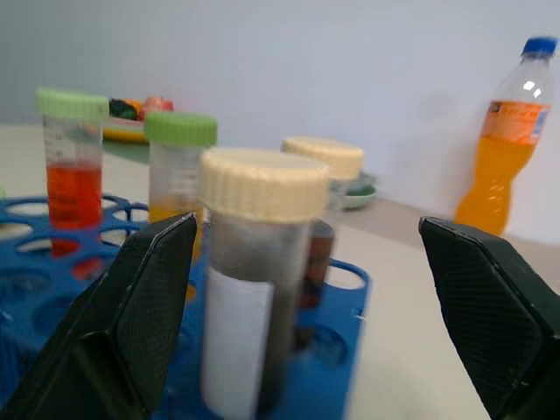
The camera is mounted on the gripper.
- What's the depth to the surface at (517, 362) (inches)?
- That's 2.4 inches.
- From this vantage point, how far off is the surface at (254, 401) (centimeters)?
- Approximately 10.4 centimeters.
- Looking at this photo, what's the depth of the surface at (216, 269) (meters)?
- Its depth is about 0.099 meters.
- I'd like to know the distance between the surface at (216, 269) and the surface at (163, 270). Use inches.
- I get 1.1 inches.
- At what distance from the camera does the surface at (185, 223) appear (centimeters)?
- Around 9.4 centimeters.
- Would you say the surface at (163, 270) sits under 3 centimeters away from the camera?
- no
